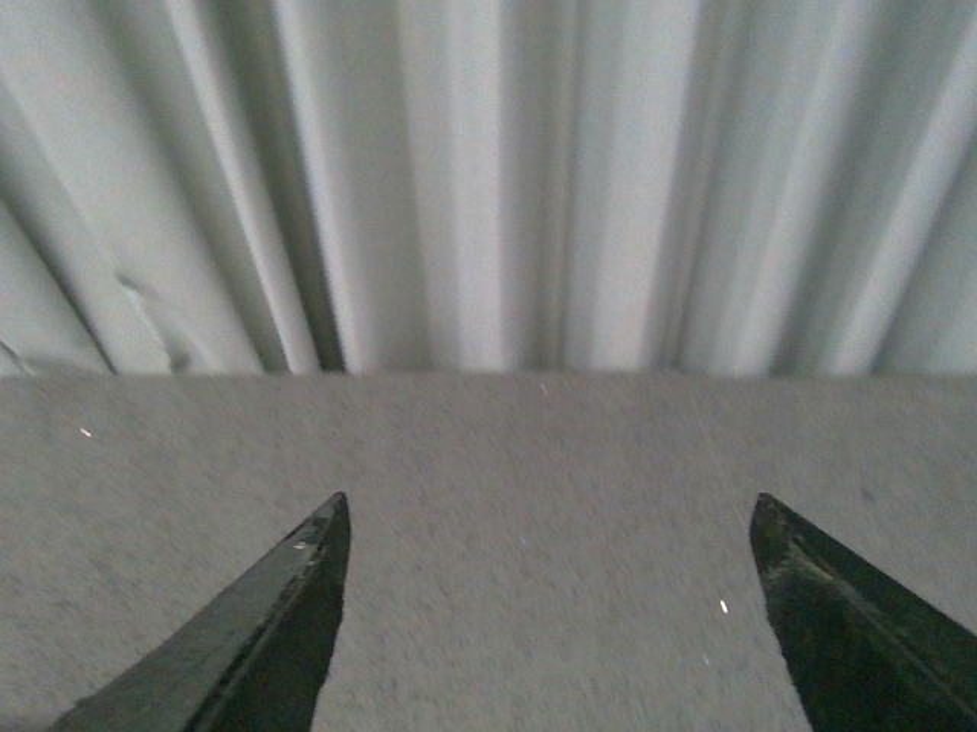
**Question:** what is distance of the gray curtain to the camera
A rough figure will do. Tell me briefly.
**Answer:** Close to 517 millimeters.

